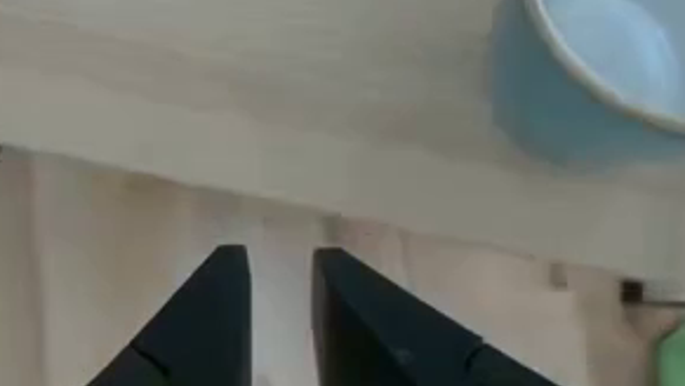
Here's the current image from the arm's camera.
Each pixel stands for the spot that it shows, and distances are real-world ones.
* **measured distance the spot at column 479, row 351 to the spot at column 351, row 354:** 2 centimeters
* **measured distance the spot at column 483, row 111 to the spot at column 189, row 172:** 13 centimeters
* **measured distance the spot at column 260, row 12 to the spot at column 76, row 74:** 9 centimeters
* **the spot at column 189, row 172 depth from viewpoint:** 32 centimeters
* **further back: the spot at column 479, row 351 or the spot at column 260, row 12:** the spot at column 260, row 12
* **the spot at column 351, row 354 camera depth:** 9 centimeters
